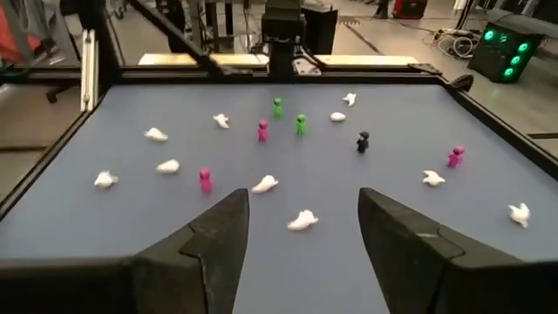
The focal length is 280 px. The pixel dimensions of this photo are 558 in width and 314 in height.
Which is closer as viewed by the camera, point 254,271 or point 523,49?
point 254,271

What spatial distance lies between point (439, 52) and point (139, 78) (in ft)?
11.750

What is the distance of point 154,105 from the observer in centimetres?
53.3

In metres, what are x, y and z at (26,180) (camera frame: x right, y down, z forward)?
(-0.322, 0.032, 0.361)

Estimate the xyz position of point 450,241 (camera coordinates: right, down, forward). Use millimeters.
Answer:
(40, 20, 66)

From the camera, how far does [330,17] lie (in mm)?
2462

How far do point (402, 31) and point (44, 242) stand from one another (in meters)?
4.516

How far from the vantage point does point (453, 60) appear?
3.096 m

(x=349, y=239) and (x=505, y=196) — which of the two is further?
(x=505, y=196)

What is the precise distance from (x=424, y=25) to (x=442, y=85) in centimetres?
440.4

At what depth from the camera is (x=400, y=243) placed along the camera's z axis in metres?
0.079

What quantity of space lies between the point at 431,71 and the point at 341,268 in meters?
0.593

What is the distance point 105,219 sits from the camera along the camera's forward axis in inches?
12.59

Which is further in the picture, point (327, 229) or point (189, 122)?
point (189, 122)

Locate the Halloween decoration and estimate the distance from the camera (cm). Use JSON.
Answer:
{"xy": [302, 221], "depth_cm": 32.0}

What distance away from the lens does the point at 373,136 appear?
0.477 m

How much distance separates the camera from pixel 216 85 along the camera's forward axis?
0.609 meters

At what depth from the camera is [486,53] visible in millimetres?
2975
